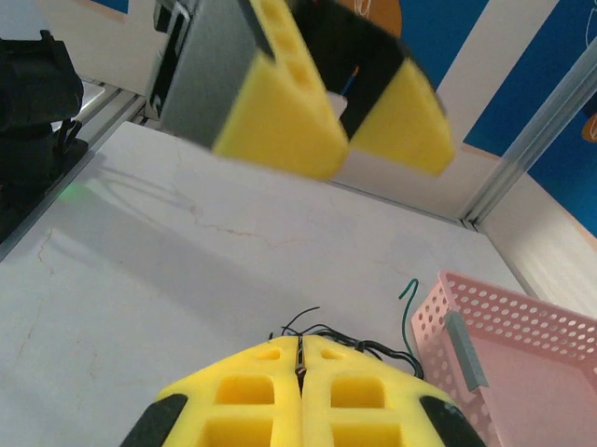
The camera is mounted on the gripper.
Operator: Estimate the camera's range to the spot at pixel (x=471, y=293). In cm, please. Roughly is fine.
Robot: Depth: 43 centimeters.
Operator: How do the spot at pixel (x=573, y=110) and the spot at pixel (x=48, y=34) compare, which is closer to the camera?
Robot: The spot at pixel (x=48, y=34) is closest.
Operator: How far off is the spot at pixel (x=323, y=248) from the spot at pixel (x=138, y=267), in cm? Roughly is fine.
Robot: ~24 centimeters
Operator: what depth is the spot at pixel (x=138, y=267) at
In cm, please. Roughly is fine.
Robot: It's about 37 centimeters away.
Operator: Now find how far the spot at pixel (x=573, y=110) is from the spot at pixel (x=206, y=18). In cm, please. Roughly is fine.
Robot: Estimated: 78 centimeters.
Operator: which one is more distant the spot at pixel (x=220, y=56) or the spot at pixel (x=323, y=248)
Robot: I think the spot at pixel (x=323, y=248).
